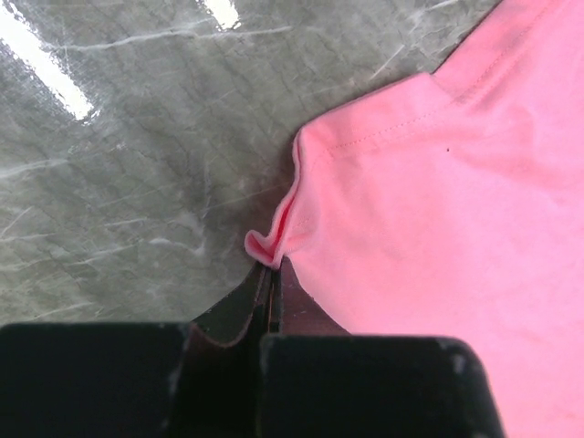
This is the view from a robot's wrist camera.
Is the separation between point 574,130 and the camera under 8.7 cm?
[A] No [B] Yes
A
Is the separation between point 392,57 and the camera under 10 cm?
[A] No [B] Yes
A
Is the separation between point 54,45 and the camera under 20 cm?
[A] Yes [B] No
A
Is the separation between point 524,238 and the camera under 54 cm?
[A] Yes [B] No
A
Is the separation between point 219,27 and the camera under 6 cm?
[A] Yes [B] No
B
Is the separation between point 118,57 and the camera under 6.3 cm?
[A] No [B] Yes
A
